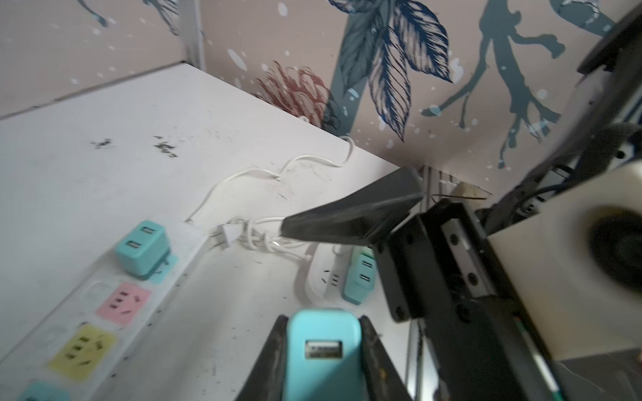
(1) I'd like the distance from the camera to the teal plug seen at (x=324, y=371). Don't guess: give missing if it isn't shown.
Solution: ~7 cm.
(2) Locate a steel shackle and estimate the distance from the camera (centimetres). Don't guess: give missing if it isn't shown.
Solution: missing
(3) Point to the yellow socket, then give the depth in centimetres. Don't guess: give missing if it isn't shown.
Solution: (x=82, y=351), 21 cm
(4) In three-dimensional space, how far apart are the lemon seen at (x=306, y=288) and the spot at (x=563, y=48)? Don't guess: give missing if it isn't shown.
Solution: missing
